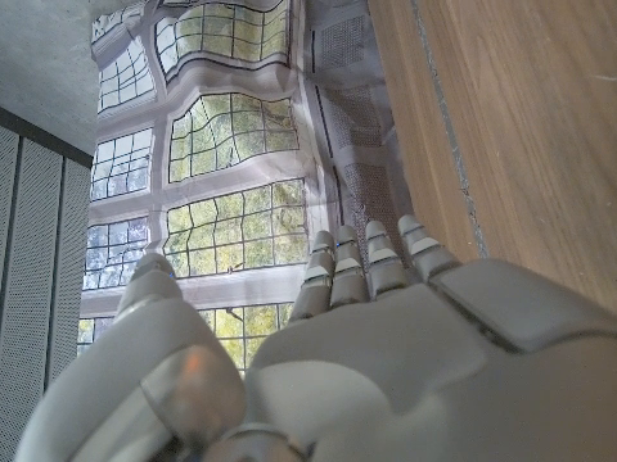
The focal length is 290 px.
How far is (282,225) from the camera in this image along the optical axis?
22.09 inches

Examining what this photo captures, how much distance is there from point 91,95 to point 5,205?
1.846 feet

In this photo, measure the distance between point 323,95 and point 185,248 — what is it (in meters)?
0.446

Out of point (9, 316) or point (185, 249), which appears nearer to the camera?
point (185, 249)

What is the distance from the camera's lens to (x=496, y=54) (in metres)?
0.228

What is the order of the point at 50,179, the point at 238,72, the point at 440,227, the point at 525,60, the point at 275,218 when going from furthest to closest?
the point at 50,179 > the point at 238,72 > the point at 275,218 > the point at 440,227 > the point at 525,60

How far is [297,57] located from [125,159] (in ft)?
1.683

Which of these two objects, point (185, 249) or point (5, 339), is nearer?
point (185, 249)

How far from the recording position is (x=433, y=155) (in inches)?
16.11

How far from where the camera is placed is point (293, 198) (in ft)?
1.878

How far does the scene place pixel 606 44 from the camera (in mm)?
142

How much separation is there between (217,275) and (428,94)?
1.557ft

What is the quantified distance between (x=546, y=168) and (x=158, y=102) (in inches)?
33.49

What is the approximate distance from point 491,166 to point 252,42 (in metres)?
0.678

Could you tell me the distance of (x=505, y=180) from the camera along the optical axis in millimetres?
242

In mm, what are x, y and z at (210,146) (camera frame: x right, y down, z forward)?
(-232, -181, 664)

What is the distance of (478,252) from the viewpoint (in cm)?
31.3

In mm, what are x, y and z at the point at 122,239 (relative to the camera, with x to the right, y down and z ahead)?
(-474, 20, 707)

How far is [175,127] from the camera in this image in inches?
28.43

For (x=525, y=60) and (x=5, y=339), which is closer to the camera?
(x=525, y=60)

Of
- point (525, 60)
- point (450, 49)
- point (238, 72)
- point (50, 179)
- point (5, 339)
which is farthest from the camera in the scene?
point (50, 179)

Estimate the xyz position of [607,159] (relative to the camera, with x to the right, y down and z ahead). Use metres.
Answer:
(0.148, -0.032, 0.150)

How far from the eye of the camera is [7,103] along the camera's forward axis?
1187mm
